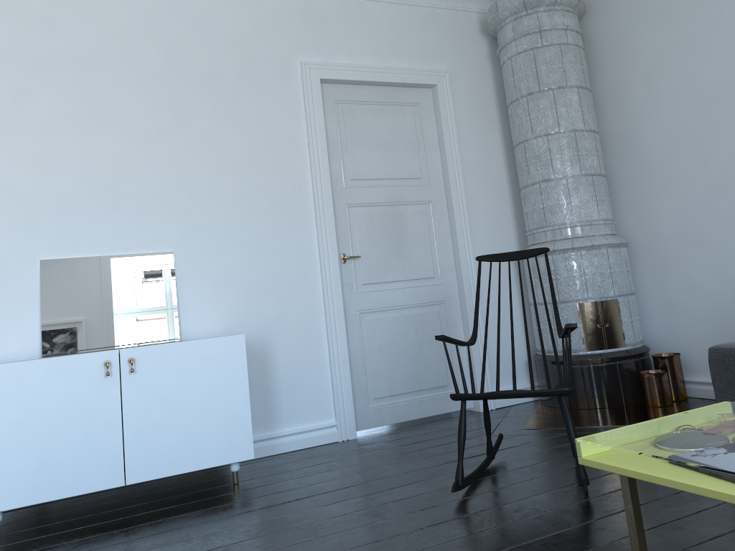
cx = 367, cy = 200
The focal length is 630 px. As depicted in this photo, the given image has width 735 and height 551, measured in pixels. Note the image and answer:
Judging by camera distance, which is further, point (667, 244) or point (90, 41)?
point (667, 244)

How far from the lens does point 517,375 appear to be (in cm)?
452

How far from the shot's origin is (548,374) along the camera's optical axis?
2.97 metres

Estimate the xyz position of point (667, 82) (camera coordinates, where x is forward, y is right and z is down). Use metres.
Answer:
(4.13, 1.96, -0.77)

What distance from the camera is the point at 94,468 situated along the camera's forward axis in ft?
9.35

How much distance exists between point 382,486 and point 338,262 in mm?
1550

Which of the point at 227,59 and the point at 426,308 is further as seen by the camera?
the point at 426,308

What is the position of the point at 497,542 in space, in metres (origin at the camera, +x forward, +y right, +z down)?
(2.07, 0.43, 1.12)

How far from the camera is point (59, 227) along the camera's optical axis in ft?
11.5

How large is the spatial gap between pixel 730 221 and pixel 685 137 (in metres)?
0.60

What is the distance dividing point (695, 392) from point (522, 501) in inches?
84.4

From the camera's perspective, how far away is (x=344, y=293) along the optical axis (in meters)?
4.16

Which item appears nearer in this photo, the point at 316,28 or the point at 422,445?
the point at 422,445

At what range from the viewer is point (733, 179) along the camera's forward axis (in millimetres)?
3736

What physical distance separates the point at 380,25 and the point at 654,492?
134 inches

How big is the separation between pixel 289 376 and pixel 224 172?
4.32ft

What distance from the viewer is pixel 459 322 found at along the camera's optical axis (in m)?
4.47

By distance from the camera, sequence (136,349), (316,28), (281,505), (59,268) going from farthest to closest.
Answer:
(316,28) → (59,268) → (136,349) → (281,505)

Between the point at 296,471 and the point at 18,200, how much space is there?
6.83 feet

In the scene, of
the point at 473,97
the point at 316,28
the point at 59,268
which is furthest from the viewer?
the point at 473,97

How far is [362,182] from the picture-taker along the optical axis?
14.4 ft

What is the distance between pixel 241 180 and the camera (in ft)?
13.0

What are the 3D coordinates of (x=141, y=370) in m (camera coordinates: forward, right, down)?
(3.01, -1.08, 0.81)
